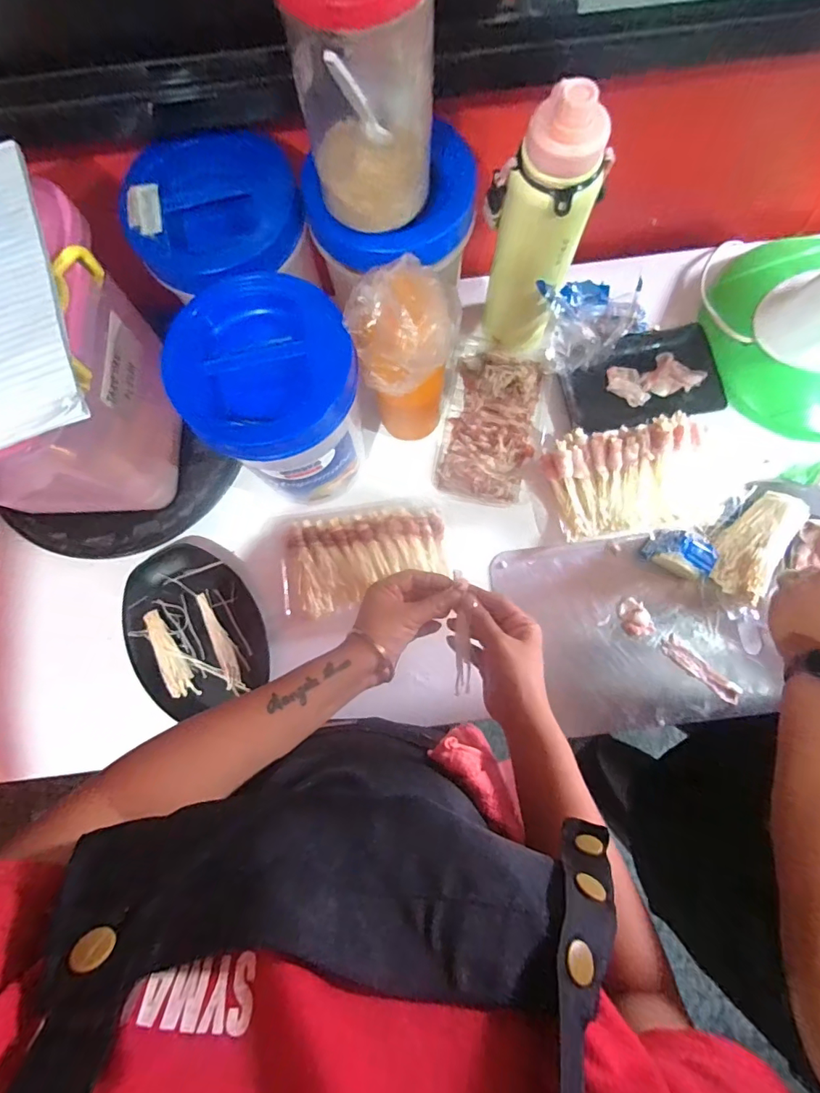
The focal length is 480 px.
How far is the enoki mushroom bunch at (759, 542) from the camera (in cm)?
57.2
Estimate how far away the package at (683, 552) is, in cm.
57.5
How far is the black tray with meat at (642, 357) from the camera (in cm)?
63.6
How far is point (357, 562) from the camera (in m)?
0.584
